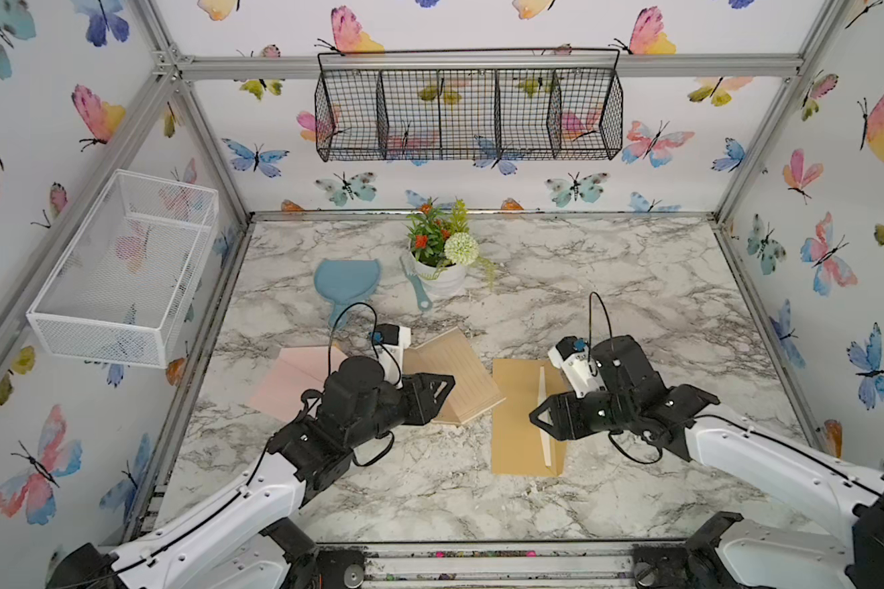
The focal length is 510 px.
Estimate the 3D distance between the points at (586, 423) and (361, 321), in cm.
51.2
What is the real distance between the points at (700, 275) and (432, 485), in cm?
73.3
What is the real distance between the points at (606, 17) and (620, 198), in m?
0.449
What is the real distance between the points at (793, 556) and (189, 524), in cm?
62.6
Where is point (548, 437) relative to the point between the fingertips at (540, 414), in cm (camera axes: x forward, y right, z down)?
5.9, 2.5, 5.8
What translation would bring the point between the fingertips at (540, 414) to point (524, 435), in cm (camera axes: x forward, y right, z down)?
6.3, -1.8, 5.7
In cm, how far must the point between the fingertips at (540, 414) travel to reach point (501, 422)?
10.6
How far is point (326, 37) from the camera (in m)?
0.941
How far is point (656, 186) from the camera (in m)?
1.198
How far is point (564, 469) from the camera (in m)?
0.859
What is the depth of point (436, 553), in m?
0.786
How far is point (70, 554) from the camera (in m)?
0.426
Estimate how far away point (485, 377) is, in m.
0.966
